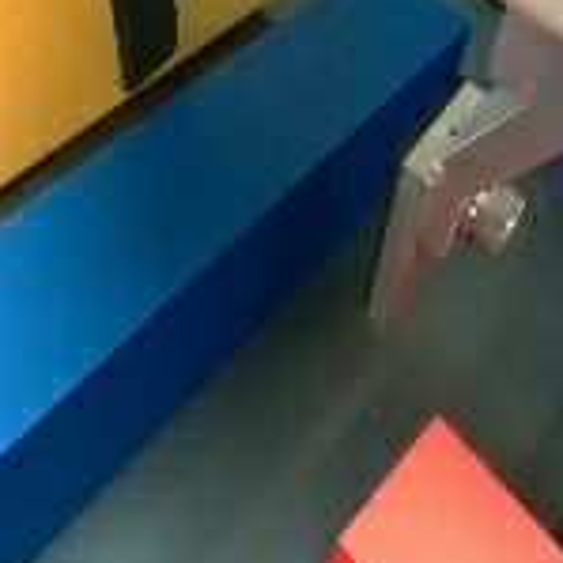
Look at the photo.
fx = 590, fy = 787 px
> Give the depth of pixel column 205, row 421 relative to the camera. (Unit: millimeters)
around 148 mm
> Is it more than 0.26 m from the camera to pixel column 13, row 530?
no
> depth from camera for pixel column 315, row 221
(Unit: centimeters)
around 15.8 cm
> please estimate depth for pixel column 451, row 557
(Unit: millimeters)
around 107 mm
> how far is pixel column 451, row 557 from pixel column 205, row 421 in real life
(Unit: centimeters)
around 6.5 cm
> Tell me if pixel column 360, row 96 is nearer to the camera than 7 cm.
no
